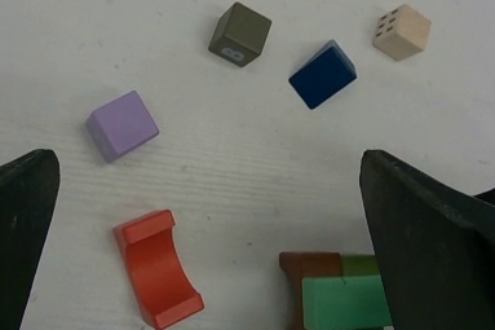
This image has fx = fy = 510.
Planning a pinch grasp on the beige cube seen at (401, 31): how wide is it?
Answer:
1.7 inches
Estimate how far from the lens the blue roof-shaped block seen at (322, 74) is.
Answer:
14.4 inches
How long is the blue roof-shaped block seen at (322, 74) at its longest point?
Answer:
1.8 inches
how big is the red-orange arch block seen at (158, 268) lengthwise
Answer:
2.3 inches
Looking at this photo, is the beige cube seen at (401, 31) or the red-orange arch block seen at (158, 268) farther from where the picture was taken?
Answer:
The beige cube
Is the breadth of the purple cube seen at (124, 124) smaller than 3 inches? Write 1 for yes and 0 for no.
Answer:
1
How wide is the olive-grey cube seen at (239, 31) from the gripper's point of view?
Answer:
1.3 inches
